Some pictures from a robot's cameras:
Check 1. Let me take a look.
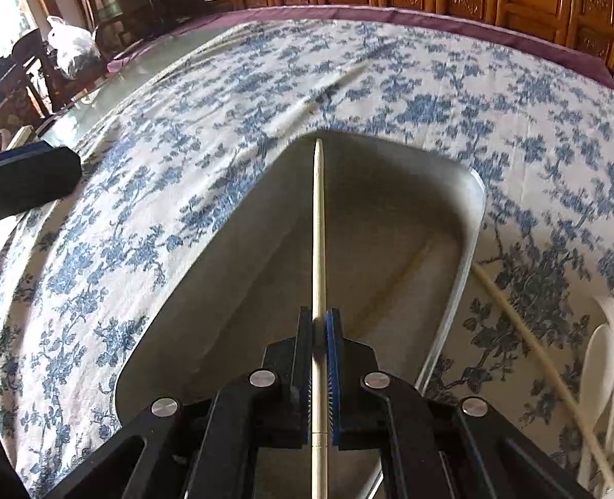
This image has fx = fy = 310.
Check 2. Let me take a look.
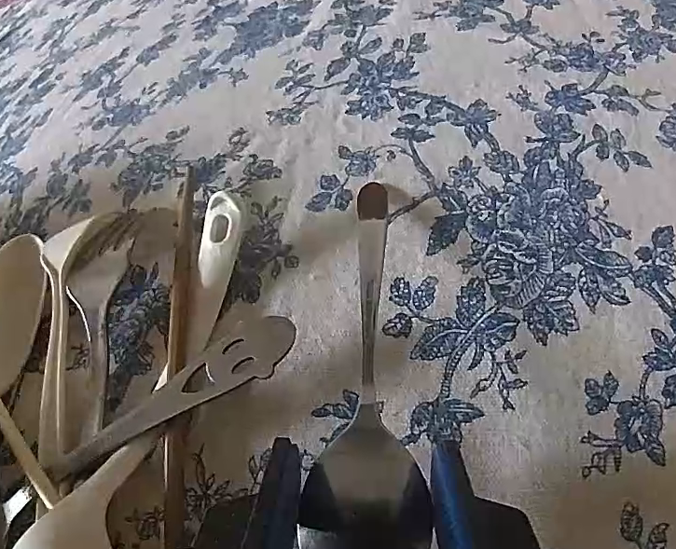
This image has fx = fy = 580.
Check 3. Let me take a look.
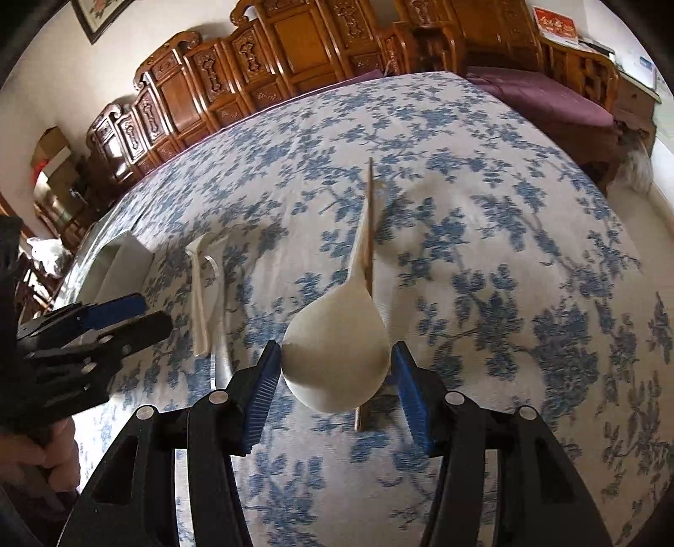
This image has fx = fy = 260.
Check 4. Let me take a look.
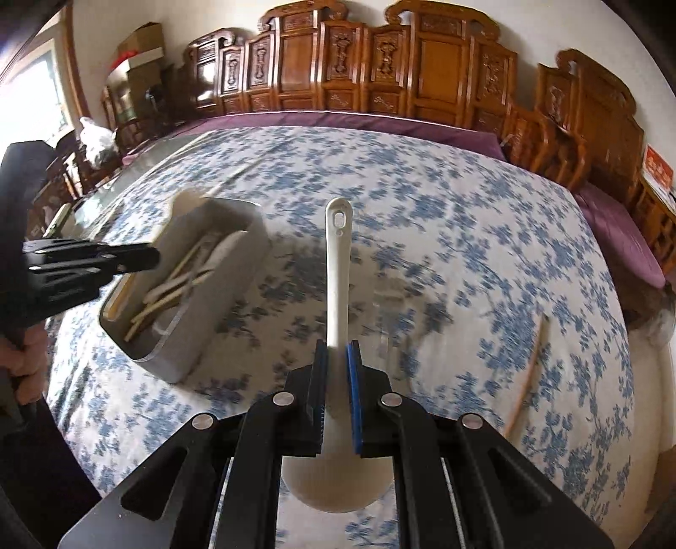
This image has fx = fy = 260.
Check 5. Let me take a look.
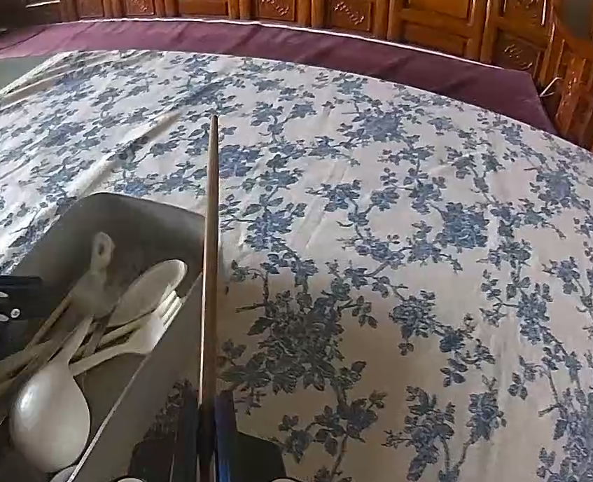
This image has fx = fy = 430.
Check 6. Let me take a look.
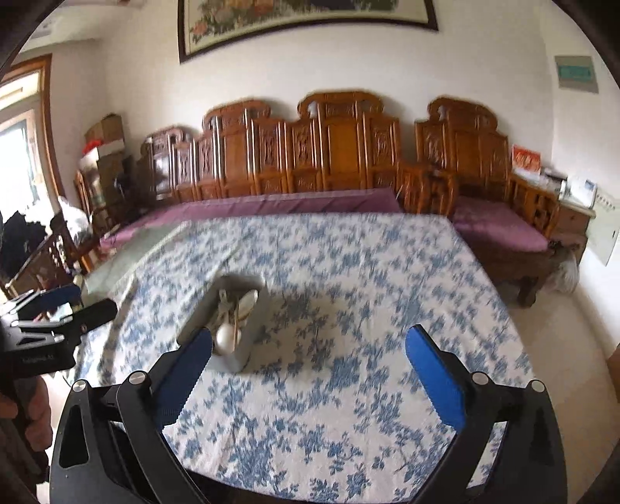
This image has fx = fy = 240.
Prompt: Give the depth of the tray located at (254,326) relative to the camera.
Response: Around 41.2 centimetres.

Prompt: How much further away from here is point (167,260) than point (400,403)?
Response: My estimate is 41.2 centimetres.

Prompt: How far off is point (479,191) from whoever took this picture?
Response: 119.7 centimetres, roughly.

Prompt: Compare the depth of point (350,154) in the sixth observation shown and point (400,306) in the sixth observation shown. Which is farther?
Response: It would be point (350,154) in the sixth observation shown.

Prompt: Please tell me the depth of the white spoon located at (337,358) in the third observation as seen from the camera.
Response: 10.2 centimetres.

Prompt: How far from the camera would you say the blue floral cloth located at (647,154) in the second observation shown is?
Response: The camera is 18.4 centimetres from the blue floral cloth located at (647,154) in the second observation shown.

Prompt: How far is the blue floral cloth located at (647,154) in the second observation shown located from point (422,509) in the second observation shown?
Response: Roughly 15.2 centimetres in a straight line.

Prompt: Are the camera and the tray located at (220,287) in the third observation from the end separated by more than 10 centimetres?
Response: Yes.

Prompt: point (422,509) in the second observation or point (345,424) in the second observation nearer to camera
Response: That's point (422,509) in the second observation.

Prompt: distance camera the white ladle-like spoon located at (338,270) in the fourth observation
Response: Its depth is about 12.6 centimetres.

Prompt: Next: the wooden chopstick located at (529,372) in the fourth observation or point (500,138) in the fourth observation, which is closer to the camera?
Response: The wooden chopstick located at (529,372) in the fourth observation is nearer.

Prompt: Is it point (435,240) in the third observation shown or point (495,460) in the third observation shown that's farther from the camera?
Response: Looks like point (435,240) in the third observation shown.

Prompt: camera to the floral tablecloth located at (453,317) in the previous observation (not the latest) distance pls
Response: I'd estimate 30.4 centimetres.

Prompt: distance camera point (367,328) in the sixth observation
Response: Depth: 41.3 centimetres.

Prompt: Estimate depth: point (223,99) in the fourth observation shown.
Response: Depth: 121.8 centimetres.

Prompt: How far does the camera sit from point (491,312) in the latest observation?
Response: Around 38.8 centimetres.

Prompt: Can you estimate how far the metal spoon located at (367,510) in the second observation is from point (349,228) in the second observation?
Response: That's roughly 10.6 centimetres.

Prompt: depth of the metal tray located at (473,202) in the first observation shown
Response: Somewhere near 15.6 centimetres.

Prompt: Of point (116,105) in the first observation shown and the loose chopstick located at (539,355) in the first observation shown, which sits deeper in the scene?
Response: Point (116,105) in the first observation shown, by depth.

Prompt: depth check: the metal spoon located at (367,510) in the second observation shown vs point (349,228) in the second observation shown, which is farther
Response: That would be point (349,228) in the second observation shown.

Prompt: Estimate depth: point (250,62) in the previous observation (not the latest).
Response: Roughly 62.6 centimetres.

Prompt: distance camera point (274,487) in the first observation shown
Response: The depth is 13.1 centimetres.

